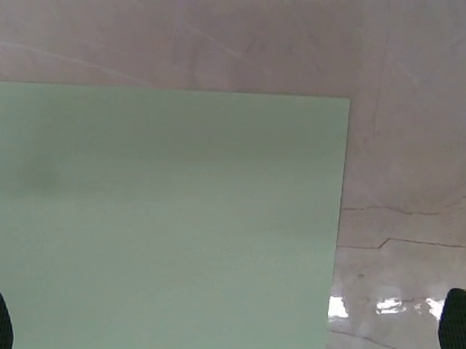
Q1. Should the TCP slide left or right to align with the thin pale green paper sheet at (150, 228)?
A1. Left

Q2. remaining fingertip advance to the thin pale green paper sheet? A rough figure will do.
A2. 3 cm

